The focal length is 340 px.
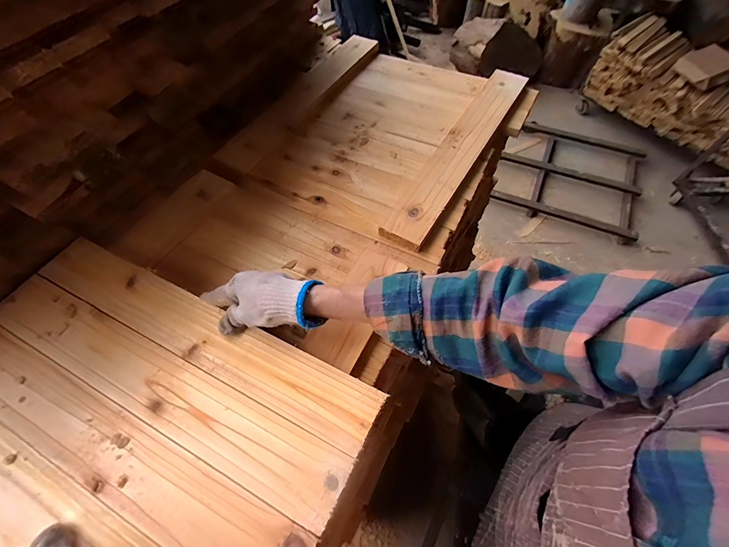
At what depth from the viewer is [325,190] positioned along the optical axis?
59.5 centimetres

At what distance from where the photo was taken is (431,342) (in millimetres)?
354

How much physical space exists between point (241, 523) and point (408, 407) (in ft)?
1.931

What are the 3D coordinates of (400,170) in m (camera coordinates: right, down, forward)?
(0.066, -0.187, 0.617)

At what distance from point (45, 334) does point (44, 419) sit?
11.0cm

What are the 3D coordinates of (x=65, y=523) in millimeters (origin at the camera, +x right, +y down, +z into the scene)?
(-282, 236, 320)

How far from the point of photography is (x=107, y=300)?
0.446m

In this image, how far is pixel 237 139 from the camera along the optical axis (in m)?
0.653

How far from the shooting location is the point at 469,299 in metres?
0.327

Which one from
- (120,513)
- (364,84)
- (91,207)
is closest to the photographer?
(120,513)

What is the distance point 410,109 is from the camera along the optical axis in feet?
2.368

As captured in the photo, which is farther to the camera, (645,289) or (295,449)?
(295,449)

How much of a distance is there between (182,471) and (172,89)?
555 mm

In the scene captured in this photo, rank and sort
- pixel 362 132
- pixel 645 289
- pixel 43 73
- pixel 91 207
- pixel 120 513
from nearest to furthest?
pixel 645 289 → pixel 120 513 → pixel 43 73 → pixel 91 207 → pixel 362 132

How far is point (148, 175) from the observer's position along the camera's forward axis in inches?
23.51

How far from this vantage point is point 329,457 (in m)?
0.347

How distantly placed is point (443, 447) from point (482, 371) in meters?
1.628

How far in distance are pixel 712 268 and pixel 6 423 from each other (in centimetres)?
65.3

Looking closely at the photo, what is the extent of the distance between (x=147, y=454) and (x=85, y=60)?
1.677ft

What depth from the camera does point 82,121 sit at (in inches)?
17.83

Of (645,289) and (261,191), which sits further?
(261,191)

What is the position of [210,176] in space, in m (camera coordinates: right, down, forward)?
(-0.272, -0.171, 0.599)

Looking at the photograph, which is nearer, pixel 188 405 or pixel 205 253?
pixel 188 405
